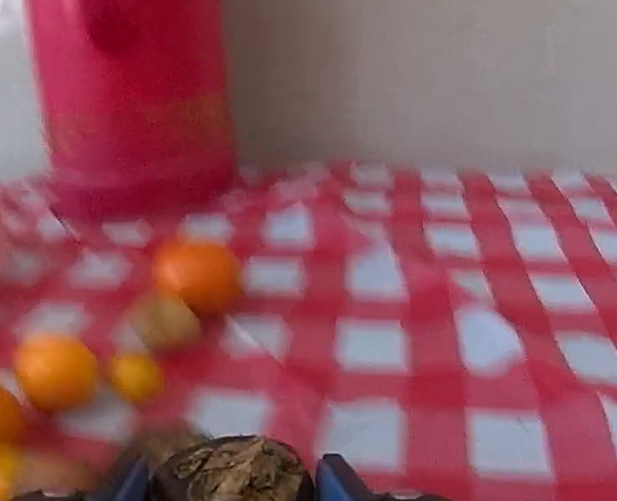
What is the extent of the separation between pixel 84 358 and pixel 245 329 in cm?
8.1

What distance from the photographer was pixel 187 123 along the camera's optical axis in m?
0.403

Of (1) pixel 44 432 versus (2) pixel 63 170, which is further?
(2) pixel 63 170

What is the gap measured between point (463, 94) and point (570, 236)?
17.5cm

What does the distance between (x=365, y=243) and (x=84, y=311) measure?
157mm

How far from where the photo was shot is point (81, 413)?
0.225 meters

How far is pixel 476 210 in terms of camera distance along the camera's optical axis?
414mm

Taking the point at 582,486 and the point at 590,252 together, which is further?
the point at 590,252

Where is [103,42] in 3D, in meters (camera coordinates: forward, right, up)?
(0.355, -0.122, 0.132)

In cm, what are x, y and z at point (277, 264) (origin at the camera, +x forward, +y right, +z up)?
(34.7, -1.7, -0.8)

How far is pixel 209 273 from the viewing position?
0.279m

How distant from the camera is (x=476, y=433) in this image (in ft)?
0.704

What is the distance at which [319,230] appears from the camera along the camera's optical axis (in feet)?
1.232

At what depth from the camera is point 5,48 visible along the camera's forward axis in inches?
20.31

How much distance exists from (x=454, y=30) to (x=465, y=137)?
0.297 feet

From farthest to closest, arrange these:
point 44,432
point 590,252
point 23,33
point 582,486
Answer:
point 23,33, point 590,252, point 44,432, point 582,486

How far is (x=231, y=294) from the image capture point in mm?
285

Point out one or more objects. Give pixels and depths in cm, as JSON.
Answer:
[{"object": "brownish fruit", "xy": [164, 321], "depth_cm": 25.8}]
